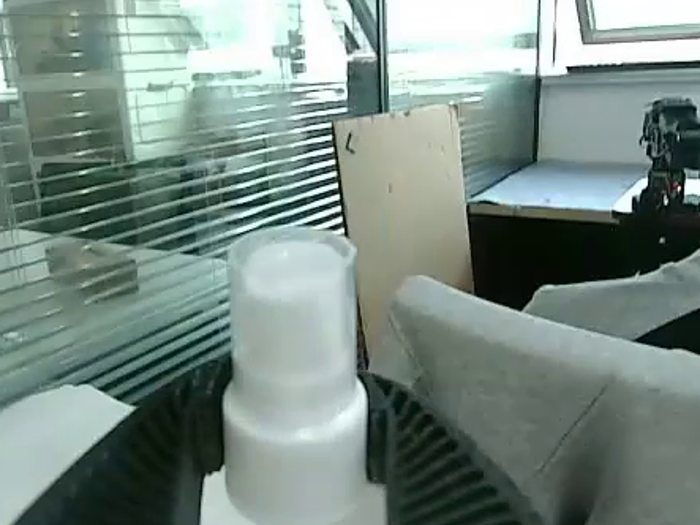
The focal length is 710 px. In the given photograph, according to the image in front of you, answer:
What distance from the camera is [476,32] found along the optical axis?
6.109 ft

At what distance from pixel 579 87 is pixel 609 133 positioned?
0.557 ft

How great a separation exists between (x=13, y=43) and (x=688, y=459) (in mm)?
807

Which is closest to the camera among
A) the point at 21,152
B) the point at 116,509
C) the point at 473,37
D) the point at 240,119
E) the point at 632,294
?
the point at 116,509

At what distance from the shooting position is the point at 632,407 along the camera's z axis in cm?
49.7

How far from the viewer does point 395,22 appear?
1529 mm

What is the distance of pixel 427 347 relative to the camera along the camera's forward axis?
571 mm

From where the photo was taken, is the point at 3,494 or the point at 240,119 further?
the point at 240,119

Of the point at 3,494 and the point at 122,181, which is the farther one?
the point at 122,181

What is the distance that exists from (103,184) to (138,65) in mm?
174

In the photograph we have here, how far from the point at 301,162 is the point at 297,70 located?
6.43 inches

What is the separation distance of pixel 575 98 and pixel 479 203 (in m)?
0.642

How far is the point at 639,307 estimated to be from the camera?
1.864ft

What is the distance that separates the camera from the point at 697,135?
3.536 ft

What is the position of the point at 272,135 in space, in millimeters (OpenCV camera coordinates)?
(-136, -223, 1245)

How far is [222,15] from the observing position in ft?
3.644

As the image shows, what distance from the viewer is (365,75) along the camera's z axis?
1458 mm

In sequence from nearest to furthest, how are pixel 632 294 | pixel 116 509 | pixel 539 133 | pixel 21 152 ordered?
pixel 116 509
pixel 632 294
pixel 21 152
pixel 539 133

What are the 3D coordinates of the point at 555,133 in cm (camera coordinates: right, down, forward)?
(66.3, -41.6, 234.2)

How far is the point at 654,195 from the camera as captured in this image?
3.784ft

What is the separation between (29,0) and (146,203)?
302 millimetres

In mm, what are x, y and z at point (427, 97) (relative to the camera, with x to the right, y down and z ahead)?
(182, -390, 1696)

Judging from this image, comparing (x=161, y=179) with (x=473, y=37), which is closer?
(x=161, y=179)
